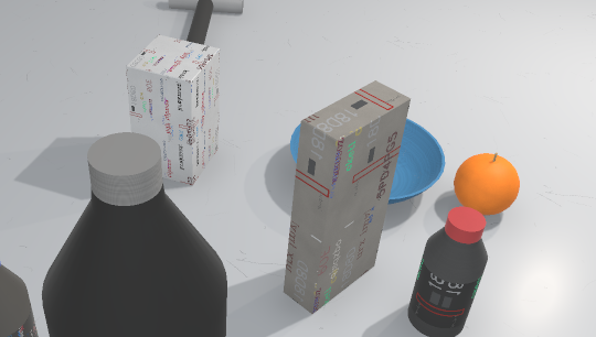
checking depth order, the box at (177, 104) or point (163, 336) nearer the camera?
point (163, 336)
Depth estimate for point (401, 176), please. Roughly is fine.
around 800 millimetres
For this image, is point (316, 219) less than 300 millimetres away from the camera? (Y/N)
N
